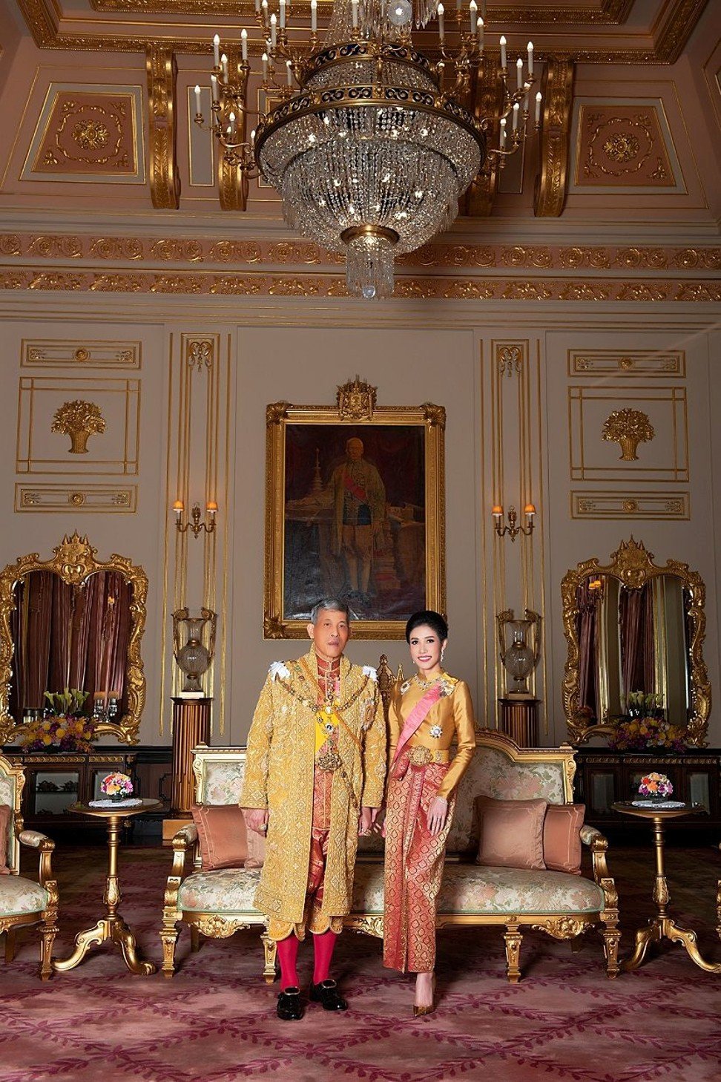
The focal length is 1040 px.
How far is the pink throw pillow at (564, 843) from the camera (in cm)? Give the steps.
Opposite edges: (565, 804), (561, 871)
Real size ≈ 33.2 cm
Apparent size = √((565 − 561)² + (871 − 804)²) = 67 px
Distance = focal length × real size ÷ apparent size = 1040 × 33.2 ÷ 67 = 515.3 cm
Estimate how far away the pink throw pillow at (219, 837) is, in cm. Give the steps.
Opposite edges: (219, 806), (219, 869)
Real size ≈ 30.8 cm
Apparent size = 869 − 806 = 63 px
Distance = focal length × real size ÷ apparent size = 1040 × 30.8 ÷ 63 = 508.4 cm
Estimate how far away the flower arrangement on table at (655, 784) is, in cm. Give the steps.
Opposite edges: (638, 788), (673, 788)
Real size ≈ 17.7 cm
Apparent size = 673 − 638 = 35 px
Distance = focal length × real size ÷ apparent size = 1040 × 17.7 ÷ 35 = 525.9 cm
